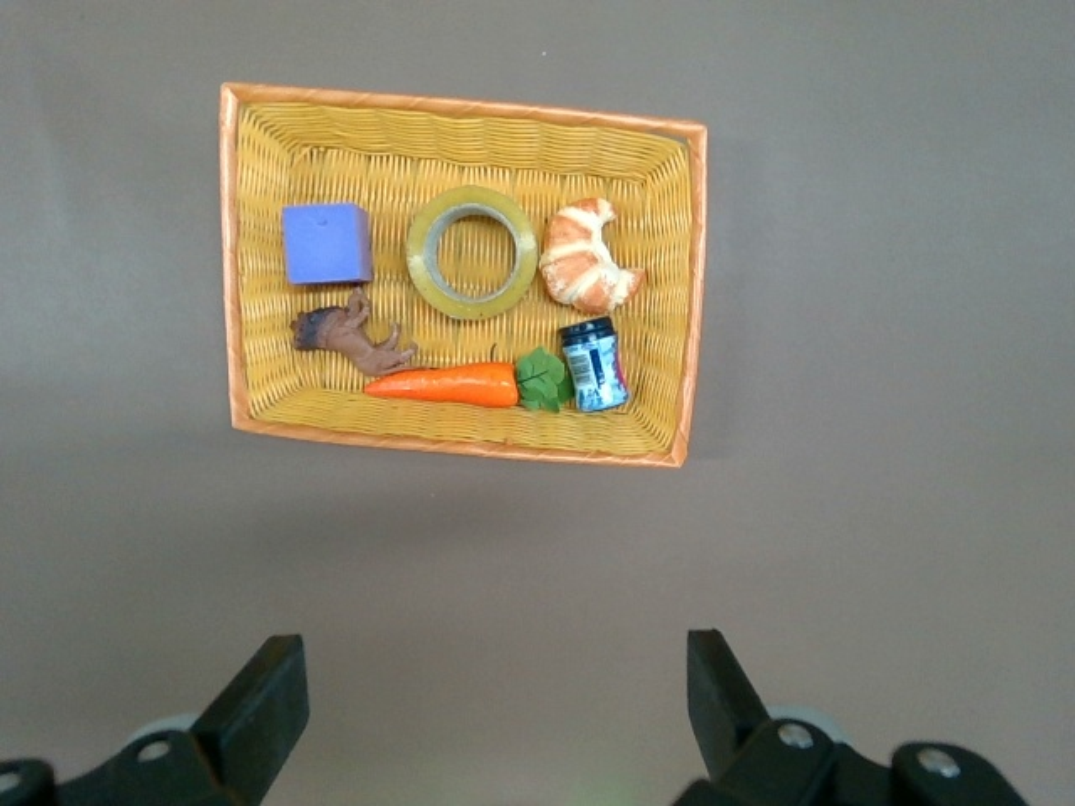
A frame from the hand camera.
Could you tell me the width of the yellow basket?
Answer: around 39.6 centimetres
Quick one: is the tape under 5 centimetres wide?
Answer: no
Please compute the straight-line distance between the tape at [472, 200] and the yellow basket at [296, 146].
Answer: around 16.8 centimetres
